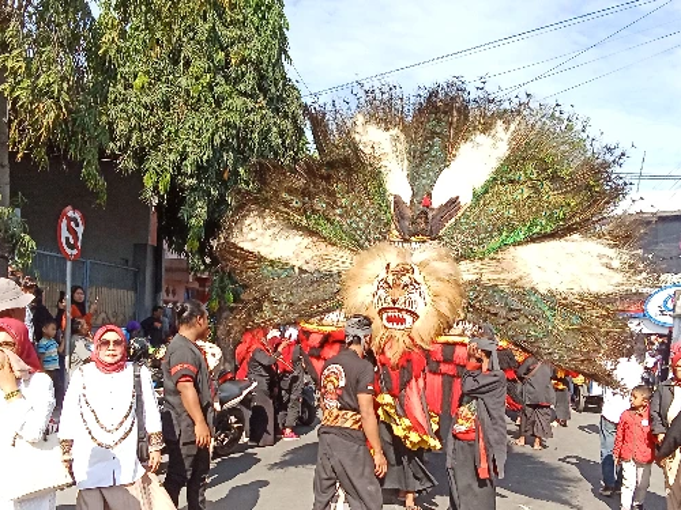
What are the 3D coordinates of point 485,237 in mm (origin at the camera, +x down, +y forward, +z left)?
(-138, 6628, -1126)

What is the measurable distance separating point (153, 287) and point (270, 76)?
656cm

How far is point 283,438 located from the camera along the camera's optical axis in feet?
36.2

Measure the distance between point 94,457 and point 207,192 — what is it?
9.19 metres

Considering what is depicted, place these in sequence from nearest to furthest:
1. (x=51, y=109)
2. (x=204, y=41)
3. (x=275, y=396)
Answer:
(x=51, y=109) < (x=275, y=396) < (x=204, y=41)

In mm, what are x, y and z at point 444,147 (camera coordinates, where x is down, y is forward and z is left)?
(-854, 6785, -827)

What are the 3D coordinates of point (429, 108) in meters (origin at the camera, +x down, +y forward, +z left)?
(-1.15, 6.68, -0.70)

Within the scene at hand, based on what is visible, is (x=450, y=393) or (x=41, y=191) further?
(x=41, y=191)

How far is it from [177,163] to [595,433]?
7.68 meters

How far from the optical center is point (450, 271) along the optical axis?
627 centimetres

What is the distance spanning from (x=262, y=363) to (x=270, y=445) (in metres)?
1.00

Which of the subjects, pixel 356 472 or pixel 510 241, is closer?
pixel 356 472

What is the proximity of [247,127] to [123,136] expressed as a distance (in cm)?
189

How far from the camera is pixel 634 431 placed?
738cm

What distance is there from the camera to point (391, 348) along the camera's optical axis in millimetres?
6238

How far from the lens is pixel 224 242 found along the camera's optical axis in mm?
7338

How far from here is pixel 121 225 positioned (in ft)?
57.2

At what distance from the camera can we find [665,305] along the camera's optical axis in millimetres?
20328

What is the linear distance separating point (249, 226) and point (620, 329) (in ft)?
10.1

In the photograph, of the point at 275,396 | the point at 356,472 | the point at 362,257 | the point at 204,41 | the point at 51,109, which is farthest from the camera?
the point at 204,41

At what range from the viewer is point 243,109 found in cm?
1331

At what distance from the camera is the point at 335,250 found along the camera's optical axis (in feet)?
22.5

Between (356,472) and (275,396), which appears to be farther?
(275,396)
